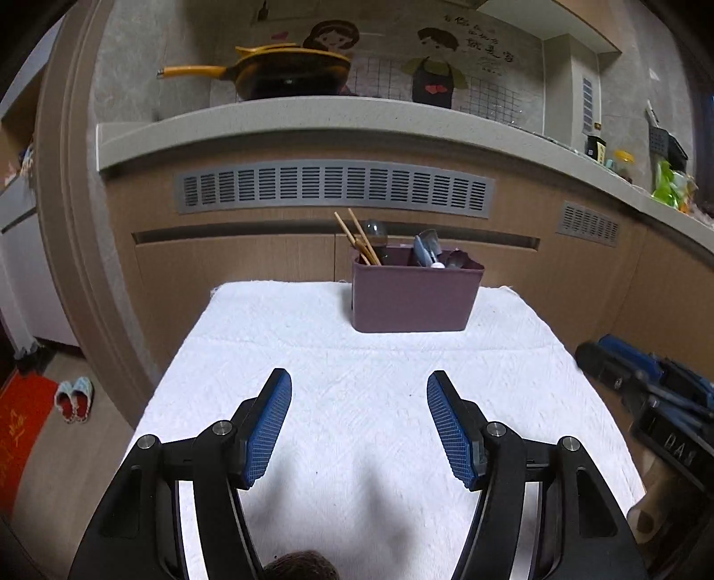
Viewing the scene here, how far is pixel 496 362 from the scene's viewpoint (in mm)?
345

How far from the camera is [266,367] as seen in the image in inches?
12.57

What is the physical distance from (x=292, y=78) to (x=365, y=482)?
0.728m

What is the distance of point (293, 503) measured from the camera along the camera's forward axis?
0.180 meters

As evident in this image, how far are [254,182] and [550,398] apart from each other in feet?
1.830

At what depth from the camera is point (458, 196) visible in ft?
1.484

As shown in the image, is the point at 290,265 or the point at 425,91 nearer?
the point at 290,265

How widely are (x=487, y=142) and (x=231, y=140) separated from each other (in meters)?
0.438

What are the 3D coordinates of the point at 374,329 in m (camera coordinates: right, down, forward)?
(0.024, 0.039, 0.393)

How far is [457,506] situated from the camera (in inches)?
7.02

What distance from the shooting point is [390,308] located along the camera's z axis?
14.78 inches

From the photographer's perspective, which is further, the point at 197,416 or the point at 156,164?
the point at 156,164

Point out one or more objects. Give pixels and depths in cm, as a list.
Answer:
- purple utensil holder [414, 296]: 36.8 cm
- white cloth-covered table [312, 348]: 35.7 cm
- yellow pan [285, 75]: 44.2 cm
- kitchen counter [312, 120]: 35.1 cm

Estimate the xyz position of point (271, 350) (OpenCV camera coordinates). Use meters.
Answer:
(-0.116, 0.064, 0.349)

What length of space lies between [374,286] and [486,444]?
293 millimetres

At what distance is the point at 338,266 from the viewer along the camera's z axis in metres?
0.509

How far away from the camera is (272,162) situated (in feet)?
1.313

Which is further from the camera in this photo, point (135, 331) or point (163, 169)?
point (135, 331)
